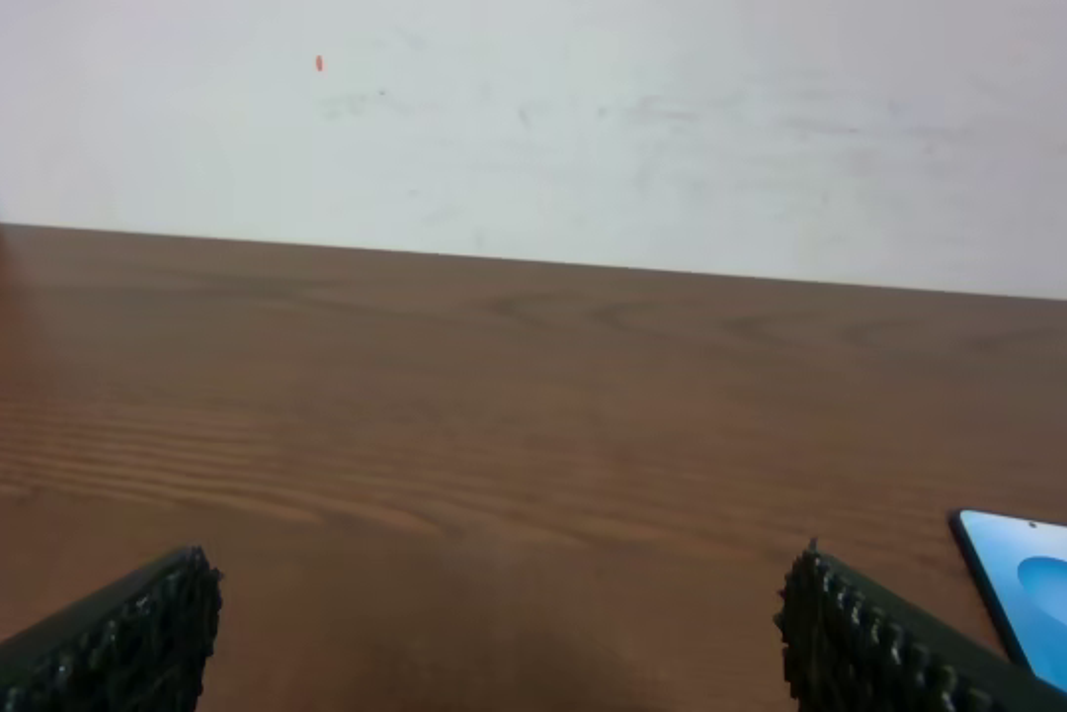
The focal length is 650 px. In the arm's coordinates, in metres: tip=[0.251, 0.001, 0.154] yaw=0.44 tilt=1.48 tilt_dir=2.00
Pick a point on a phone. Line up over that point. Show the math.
Phone: pixel (1052, 572)
Going straight down, the gripper lands: below the picture
Gap right in the picture ≈ 0.273 m
Gap up in the picture ≈ 0.145 m
Picture right, in the arm's axes = (cos(yaw), sin(yaw)) = (cos(0.44), sin(0.44)) = (0.905, 0.426)
Picture up, in the arm's axes = (-sin(yaw), cos(yaw)) = (-0.426, 0.905)
Move = gap right × picture right + gap up × picture up = 0.273 × (0.905, 0.426) + 0.145 × (-0.426, 0.905) = (0.185, 0.248) m
Target = tip + move = (0.251, 0.001) + (0.185, 0.248) = (0.436, 0.249) m
Length of the move = √(0.185² + 0.248²) = 0.309 m
Lined up already (within 0.02 m)? 0.309 ≥ 0.02, so no
